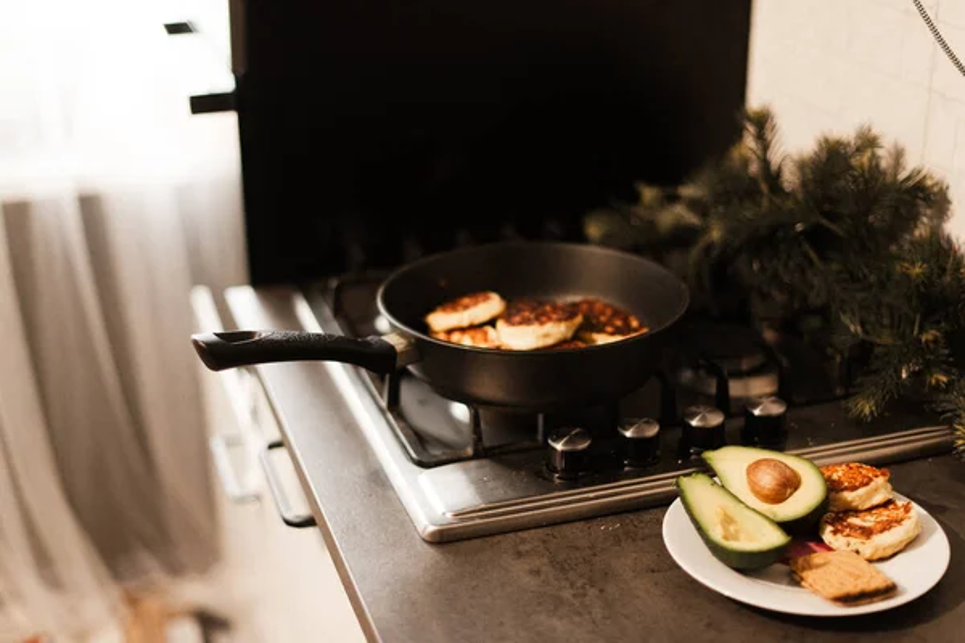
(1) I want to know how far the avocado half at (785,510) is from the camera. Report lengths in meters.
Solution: 1.309
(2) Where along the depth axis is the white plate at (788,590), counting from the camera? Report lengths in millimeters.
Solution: 1279
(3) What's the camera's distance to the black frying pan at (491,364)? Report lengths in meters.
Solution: 1.434
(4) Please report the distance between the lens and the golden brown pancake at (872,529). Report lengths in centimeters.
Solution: 130.8
